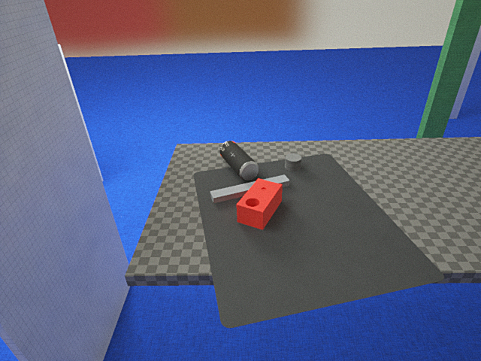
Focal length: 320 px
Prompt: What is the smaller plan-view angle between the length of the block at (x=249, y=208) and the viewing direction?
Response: Approx. 28 deg

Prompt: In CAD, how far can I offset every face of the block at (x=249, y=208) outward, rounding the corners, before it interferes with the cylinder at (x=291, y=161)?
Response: Approx. 5.0 in

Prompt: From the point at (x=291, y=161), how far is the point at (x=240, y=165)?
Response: Approx. 5.3 in

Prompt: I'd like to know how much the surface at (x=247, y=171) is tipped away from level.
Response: Approx. 90 deg

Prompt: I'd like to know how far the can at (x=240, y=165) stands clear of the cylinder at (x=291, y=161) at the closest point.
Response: Approx. 3.1 in

